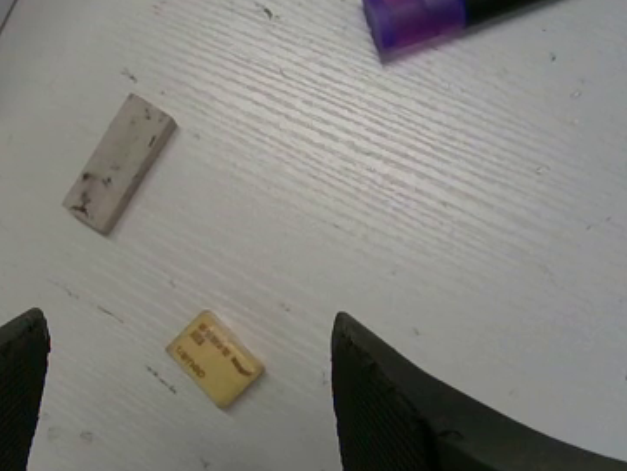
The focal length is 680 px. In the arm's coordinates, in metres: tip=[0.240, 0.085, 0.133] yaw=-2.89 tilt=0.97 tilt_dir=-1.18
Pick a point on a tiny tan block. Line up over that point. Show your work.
Tiny tan block: at (209, 353)
Where the gripper would land: (260, 316)
Error right in the picture ~ -0.018 m
Error up in the picture ~ -0.014 m
Picture right, in the arm's axes = (cos(yaw), sin(yaw)) = (cos(-2.89), sin(-2.89)) = (-0.969, -0.249)
Picture up, in the arm's axes = (-sin(yaw), cos(yaw)) = (0.249, -0.969)
Move = error right * picture right + error up * picture up = -0.018 * (-0.969, -0.249) + (-0.014) * (0.249, -0.969) = (0.014, 0.018) m
Target = tip + move = (0.240, 0.085) + (0.014, 0.018) = (0.254, 0.103) m
Distance to move = sqrt(0.014**2 + 0.018**2) = 0.023 m
Lined up before the move (within 0.02 m)? 0.023 >= 0.02, so no
